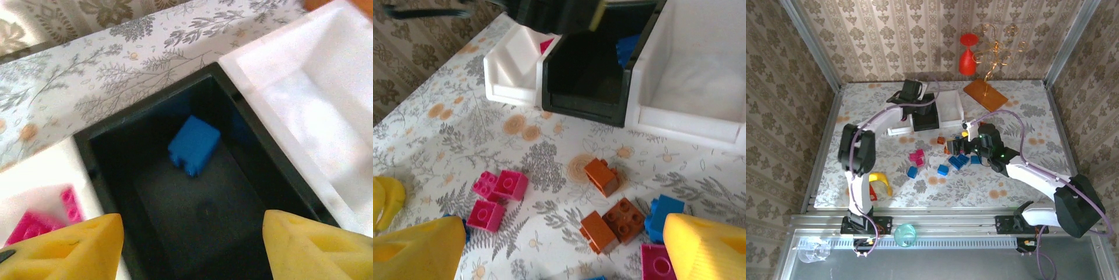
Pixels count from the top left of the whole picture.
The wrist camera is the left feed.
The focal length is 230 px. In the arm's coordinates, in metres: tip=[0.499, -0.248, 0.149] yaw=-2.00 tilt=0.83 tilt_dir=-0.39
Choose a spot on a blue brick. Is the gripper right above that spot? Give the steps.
Blue brick: at (194, 144)
Spot straight below the gripper: (197, 227)
Error right in the image ≈ -0.002 m
Error up in the image ≈ 0.066 m
Image right, in the arm's axes = (cos(yaw), sin(yaw)) = (cos(-2.00), sin(-2.00)) = (-0.416, -0.909)
Image up, in the arm's axes = (-sin(yaw), cos(yaw)) = (0.909, -0.416)
Move = error right * image right + error up * image up = -0.002 * (-0.416, -0.909) + 0.066 * (0.909, -0.416) = (0.061, -0.026) m
New position = tip + move = (0.499, -0.248) + (0.061, -0.026) = (0.560, -0.274) m
Distance to move = sqrt(0.061^2 + (-0.026)^2) = 0.066 m
Lined up (within 0.02 m)? 0.066 >= 0.02, so no
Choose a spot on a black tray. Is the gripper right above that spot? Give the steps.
Black tray: at (148, 102)
Spot straight below the gripper: (197, 227)
Error right in the image ≈ -0.033 m
Error up in the image ≈ 0.084 m
Image right, in the arm's axes = (cos(yaw), sin(yaw)) = (cos(-2.00), sin(-2.00)) = (-0.416, -0.909)
Image up, in the arm's axes = (-sin(yaw), cos(yaw)) = (0.909, -0.416)
Move = error right * image right + error up * image up = -0.033 * (-0.416, -0.909) + 0.084 * (0.909, -0.416) = (0.090, -0.005) m
New position = tip + move = (0.499, -0.248) + (0.090, -0.005) = (0.589, -0.253) m
Distance to move = sqrt(0.090^2 + (-0.005)^2) = 0.090 m
Lined up (within 0.02 m)? 0.090 >= 0.02, so no
